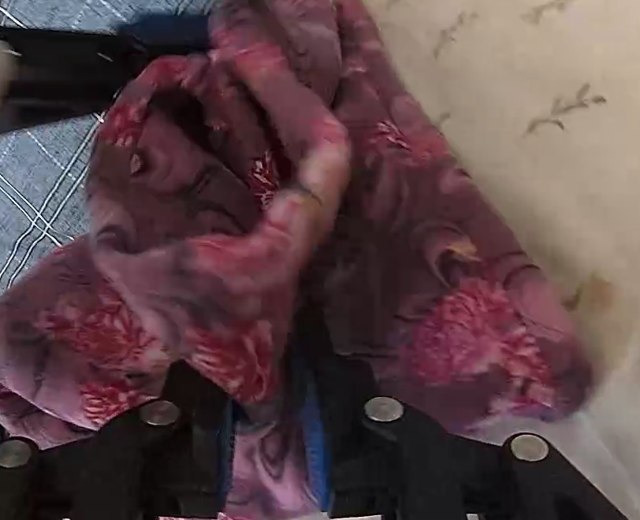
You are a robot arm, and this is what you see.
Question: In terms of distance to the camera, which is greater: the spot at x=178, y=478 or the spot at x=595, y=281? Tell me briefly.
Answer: Looks like the spot at x=595, y=281.

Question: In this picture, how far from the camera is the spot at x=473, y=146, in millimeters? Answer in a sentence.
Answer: The spot at x=473, y=146 sits about 163 millimeters away.

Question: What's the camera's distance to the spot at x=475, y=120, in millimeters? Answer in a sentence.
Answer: The camera is 166 millimeters from the spot at x=475, y=120.

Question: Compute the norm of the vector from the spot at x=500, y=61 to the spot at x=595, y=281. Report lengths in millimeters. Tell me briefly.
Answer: 94 millimeters or so.

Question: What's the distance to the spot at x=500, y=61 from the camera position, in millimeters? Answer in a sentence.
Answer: The depth is 164 millimeters.

